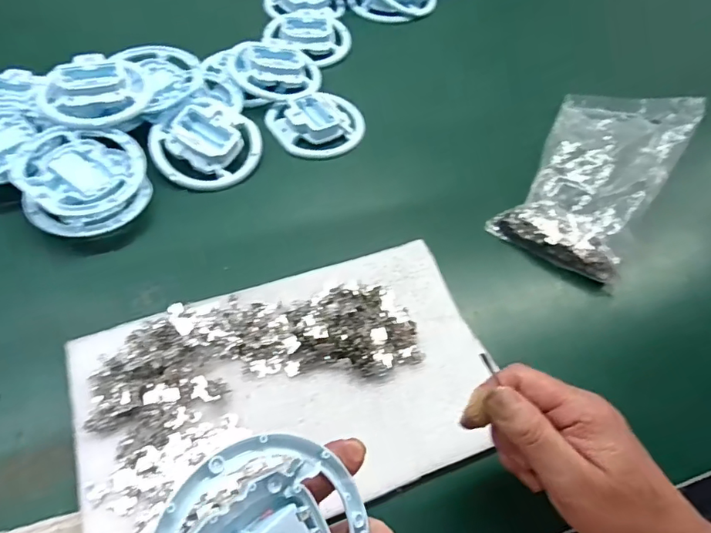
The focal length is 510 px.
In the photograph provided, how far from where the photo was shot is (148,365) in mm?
355

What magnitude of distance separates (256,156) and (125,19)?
0.540m

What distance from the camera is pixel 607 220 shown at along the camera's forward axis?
0.479 meters

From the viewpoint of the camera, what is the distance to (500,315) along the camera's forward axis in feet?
1.464

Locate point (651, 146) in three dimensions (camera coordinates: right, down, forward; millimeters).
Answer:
(289, -116, 520)

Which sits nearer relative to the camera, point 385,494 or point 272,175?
point 385,494

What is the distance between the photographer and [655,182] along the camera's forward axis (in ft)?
1.628

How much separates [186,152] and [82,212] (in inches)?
4.43

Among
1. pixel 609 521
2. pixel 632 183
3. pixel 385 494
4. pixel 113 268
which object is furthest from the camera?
pixel 632 183

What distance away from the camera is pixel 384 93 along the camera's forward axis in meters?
0.768

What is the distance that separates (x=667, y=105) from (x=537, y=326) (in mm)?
276

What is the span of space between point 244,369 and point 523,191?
1.023 ft

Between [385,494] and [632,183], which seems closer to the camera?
[385,494]

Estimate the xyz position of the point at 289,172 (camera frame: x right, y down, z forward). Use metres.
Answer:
(-0.070, -0.098, 0.540)

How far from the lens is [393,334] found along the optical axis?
40.2 cm

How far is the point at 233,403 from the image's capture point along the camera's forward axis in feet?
1.192

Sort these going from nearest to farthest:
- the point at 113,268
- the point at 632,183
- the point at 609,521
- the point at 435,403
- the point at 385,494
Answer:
1. the point at 609,521
2. the point at 385,494
3. the point at 435,403
4. the point at 113,268
5. the point at 632,183

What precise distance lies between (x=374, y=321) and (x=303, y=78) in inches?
13.07

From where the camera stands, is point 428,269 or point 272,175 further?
point 272,175

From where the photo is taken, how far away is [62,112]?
1.614 ft

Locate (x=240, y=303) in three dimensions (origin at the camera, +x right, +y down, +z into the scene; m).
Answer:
(-0.093, 0.030, 0.409)

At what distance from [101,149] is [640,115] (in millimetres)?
536

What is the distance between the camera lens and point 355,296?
422 mm
